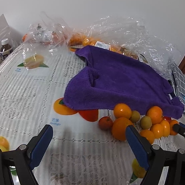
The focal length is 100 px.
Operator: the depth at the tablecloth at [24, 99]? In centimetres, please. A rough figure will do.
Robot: Roughly 17 cm from the viewpoint.
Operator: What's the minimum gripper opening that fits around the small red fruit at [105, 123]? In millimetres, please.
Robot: About 25 mm across.
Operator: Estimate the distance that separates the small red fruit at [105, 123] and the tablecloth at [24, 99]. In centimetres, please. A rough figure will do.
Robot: About 15 cm apart.
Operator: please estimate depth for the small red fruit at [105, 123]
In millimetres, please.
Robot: About 164 mm.
